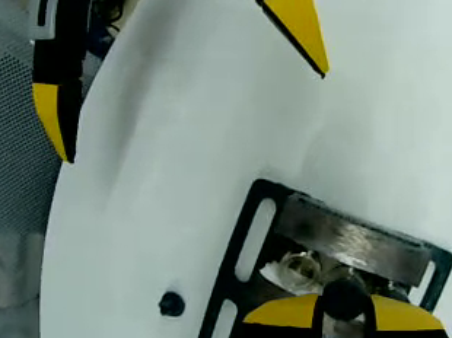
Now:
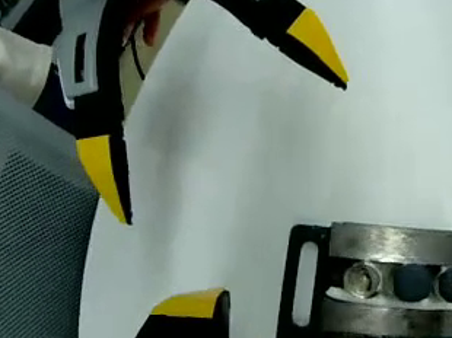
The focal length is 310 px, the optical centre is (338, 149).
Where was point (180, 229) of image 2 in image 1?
[149, 152]
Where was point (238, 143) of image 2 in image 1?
[226, 73]
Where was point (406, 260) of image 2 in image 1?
[352, 262]
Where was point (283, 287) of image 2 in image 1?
[232, 239]
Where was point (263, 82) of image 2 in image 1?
hidden
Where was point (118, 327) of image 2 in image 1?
[80, 234]
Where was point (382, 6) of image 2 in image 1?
out of view
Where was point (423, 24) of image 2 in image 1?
out of view
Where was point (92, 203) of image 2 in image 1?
[79, 104]
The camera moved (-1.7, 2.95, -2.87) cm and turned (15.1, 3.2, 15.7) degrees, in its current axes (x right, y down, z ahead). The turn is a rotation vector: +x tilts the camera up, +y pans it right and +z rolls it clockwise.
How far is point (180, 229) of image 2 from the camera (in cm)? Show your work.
In image 1: (149, 152)
Lens distortion: too large to triangulate
Estimated depth ~ 20.6 cm
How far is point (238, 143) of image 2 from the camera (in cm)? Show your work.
In image 1: (226, 73)
Lens distortion: too large to triangulate
Estimated depth ~ 23.5 cm
